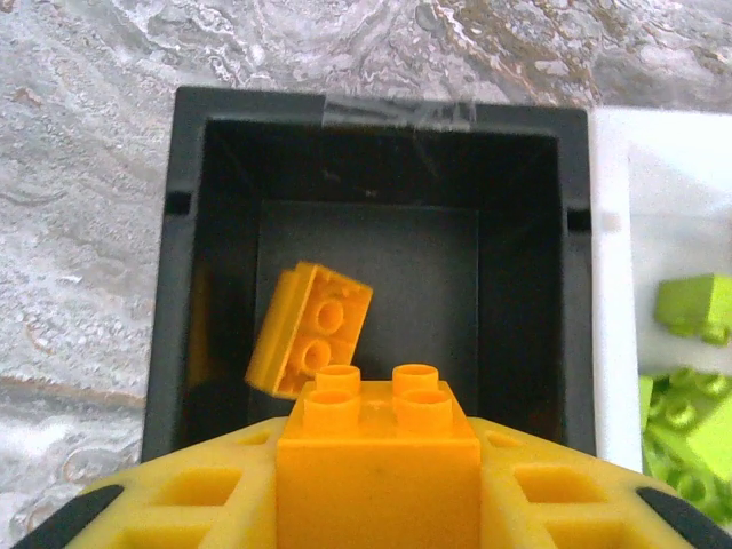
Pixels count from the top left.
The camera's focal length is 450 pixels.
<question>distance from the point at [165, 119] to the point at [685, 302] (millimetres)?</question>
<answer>242 millimetres.</answer>
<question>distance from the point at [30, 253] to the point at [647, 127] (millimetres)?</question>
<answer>243 millimetres.</answer>
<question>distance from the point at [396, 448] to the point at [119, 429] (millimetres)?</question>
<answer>167 millimetres.</answer>
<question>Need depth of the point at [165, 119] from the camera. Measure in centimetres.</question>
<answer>21 centimetres.</answer>
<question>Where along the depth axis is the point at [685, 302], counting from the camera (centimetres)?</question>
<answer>19 centimetres.</answer>
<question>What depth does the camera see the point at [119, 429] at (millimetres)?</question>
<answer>188 millimetres.</answer>
